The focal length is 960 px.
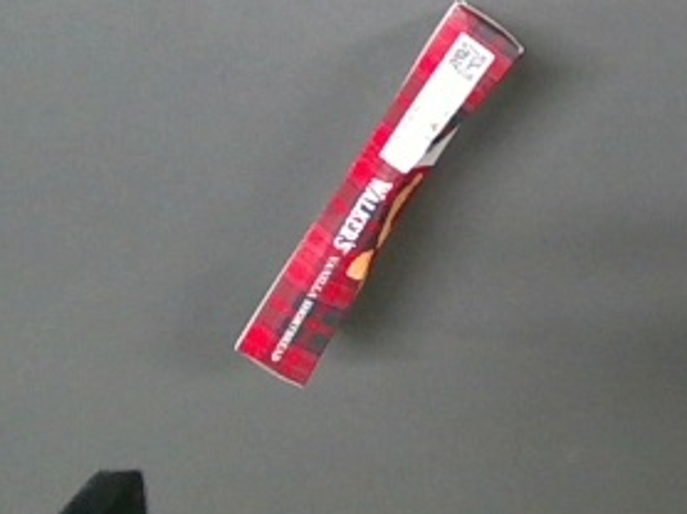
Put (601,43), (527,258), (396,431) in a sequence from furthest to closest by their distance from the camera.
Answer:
(396,431) → (527,258) → (601,43)

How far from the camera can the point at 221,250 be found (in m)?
0.592

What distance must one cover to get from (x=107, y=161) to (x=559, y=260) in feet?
0.896

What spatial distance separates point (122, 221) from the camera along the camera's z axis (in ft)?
1.952

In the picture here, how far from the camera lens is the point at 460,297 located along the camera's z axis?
57.8cm

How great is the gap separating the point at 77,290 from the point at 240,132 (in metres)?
0.139

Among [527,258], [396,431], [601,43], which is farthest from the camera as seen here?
[396,431]

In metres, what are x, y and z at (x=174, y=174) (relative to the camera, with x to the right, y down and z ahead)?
(-0.098, -0.050, 0.584)

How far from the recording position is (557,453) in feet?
1.950

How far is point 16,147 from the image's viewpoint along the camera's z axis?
0.592 meters

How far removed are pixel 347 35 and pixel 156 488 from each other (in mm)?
311

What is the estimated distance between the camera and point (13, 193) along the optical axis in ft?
1.967

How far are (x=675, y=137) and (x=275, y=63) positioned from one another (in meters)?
0.237

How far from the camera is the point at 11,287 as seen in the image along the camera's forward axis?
0.613m

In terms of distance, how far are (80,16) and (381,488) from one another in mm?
335

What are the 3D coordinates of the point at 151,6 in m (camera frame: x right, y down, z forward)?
(-0.109, -0.145, 0.561)

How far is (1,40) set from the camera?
0.579m

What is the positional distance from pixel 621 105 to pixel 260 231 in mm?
226

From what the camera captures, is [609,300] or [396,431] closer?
[609,300]

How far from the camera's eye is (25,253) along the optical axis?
607 millimetres

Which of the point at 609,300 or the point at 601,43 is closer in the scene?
the point at 601,43

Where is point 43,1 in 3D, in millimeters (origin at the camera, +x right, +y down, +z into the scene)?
(-170, -148, 569)
